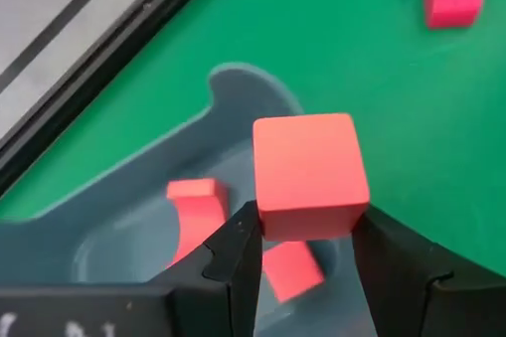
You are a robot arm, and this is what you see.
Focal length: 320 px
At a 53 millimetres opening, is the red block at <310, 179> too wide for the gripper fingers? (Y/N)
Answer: N
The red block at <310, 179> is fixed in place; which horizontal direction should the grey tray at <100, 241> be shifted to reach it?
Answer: right
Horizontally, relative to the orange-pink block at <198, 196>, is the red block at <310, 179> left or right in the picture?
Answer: right
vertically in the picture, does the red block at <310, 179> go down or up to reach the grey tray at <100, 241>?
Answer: down
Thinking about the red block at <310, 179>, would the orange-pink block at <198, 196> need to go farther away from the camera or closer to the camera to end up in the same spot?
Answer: closer
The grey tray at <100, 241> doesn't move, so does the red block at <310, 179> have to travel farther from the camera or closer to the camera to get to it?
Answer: farther
